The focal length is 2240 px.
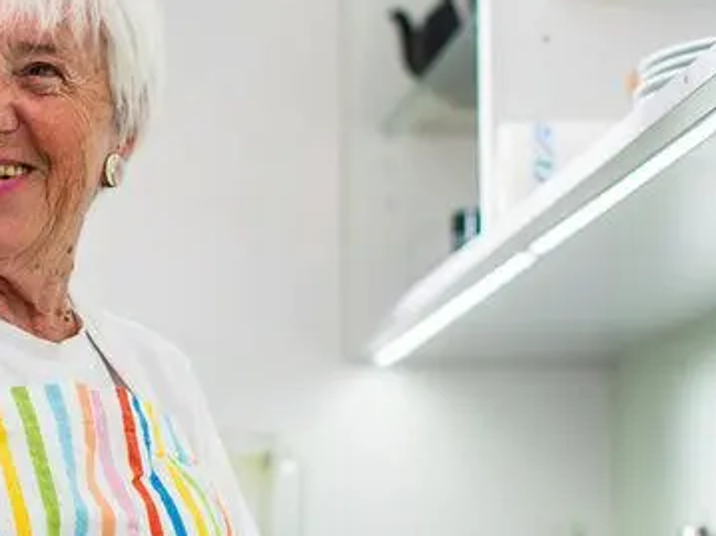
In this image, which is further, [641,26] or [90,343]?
[641,26]

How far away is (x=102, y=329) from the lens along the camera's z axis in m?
1.68

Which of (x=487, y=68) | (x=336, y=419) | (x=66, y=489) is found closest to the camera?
(x=66, y=489)

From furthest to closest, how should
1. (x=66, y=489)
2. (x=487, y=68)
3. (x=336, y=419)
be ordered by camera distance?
1. (x=336, y=419)
2. (x=487, y=68)
3. (x=66, y=489)

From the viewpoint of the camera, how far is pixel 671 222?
1.95 m

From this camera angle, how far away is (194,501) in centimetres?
159

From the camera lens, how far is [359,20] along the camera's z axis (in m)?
3.13

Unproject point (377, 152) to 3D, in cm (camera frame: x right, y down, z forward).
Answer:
(3, -16, 310)

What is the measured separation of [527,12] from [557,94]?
0.09 m

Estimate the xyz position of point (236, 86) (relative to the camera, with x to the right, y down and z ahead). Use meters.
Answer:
(-0.17, -0.25, 3.09)

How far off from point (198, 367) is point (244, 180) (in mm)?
271

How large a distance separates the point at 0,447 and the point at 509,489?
5.42 feet

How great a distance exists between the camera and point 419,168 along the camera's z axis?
310cm

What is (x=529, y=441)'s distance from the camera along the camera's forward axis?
3.06 metres

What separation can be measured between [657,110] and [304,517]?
5.05 ft

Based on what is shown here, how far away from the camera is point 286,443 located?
3.03 m

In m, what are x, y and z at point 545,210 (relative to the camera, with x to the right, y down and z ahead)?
(0.16, -0.05, 1.93)

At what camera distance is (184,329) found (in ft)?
9.94

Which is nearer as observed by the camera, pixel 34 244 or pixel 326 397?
pixel 34 244

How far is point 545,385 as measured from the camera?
3.06 meters

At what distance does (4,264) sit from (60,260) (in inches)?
2.5

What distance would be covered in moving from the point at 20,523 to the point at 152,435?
19 centimetres

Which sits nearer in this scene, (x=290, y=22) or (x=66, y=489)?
(x=66, y=489)
